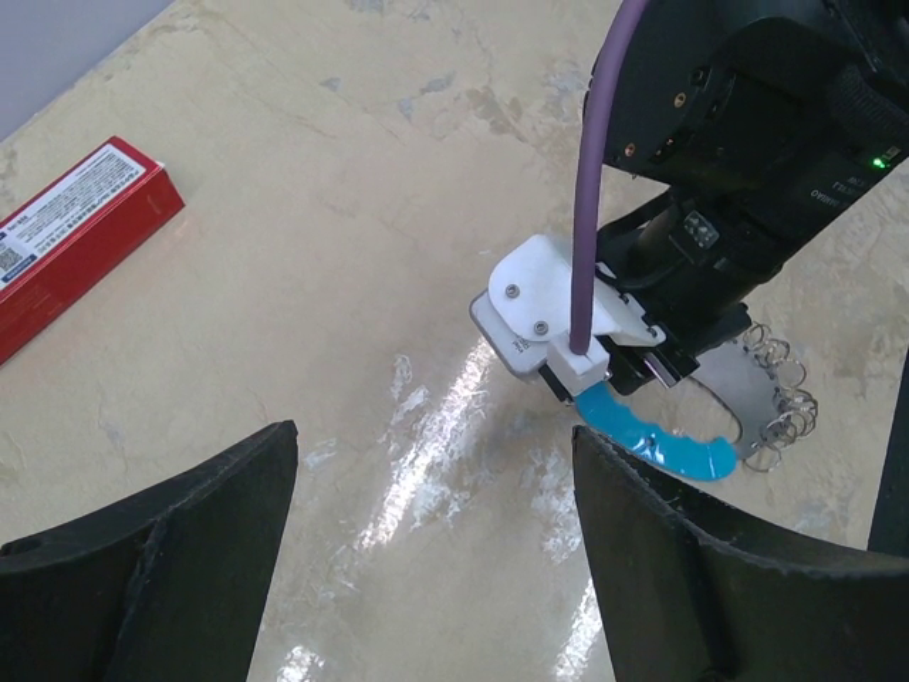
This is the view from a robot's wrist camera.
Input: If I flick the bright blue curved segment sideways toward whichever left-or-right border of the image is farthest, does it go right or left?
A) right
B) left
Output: B
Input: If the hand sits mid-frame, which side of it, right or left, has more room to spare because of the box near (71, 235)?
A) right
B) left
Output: A
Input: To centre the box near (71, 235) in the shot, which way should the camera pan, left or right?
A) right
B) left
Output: B
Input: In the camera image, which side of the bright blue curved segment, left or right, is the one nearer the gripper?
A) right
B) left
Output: B
